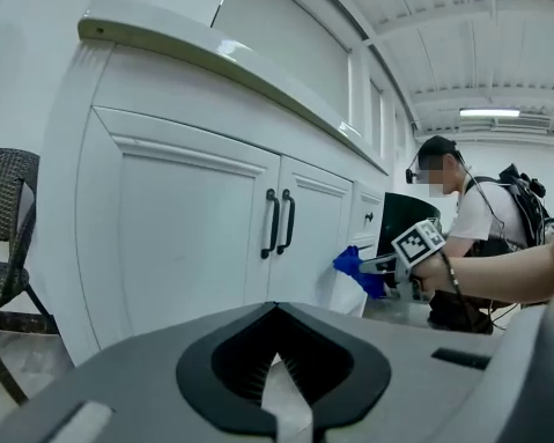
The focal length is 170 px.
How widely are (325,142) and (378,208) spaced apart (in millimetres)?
437

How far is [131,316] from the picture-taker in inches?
6.99

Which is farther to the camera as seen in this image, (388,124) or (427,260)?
(388,124)

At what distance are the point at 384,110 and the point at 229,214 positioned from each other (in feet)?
10.756

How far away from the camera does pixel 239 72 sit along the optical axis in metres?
0.206

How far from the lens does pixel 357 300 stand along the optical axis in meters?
0.699

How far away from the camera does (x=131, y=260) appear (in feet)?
0.583

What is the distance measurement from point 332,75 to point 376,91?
54.61 inches

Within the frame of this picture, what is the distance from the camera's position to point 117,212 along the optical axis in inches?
6.35

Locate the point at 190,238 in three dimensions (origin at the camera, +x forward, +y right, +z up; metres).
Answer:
(0.228, -0.120, -0.024)

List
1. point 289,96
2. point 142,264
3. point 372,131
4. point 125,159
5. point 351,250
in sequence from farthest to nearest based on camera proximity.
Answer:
point 372,131, point 351,250, point 289,96, point 142,264, point 125,159

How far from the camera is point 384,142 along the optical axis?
236.1 cm

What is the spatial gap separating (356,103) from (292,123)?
1.890 metres

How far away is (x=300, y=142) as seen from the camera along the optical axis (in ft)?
1.095

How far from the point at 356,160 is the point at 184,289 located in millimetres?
557

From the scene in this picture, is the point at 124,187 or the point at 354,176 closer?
the point at 124,187

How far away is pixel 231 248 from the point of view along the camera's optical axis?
273mm

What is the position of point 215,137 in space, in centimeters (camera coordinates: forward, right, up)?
(22.5, -8.7, 12.0)

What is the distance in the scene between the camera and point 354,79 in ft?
5.174

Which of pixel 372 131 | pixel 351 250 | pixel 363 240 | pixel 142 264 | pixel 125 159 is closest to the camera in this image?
pixel 125 159

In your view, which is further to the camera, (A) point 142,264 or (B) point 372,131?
(B) point 372,131

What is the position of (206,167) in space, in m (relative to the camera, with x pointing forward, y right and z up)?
(0.227, -0.098, 0.075)

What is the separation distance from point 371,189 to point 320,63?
1560 mm
